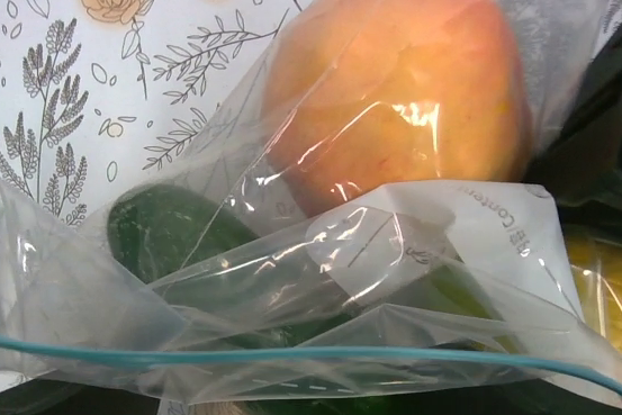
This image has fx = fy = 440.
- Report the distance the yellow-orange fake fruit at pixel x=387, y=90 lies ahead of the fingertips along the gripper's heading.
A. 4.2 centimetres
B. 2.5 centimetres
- B
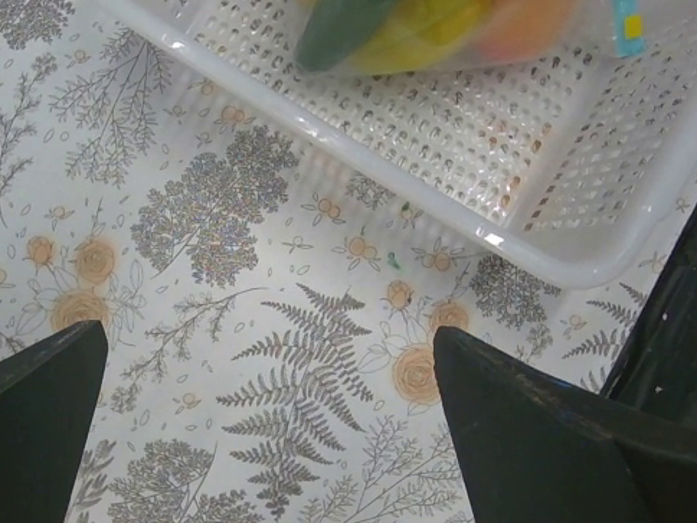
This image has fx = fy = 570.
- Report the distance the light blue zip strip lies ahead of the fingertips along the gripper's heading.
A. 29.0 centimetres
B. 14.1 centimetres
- A
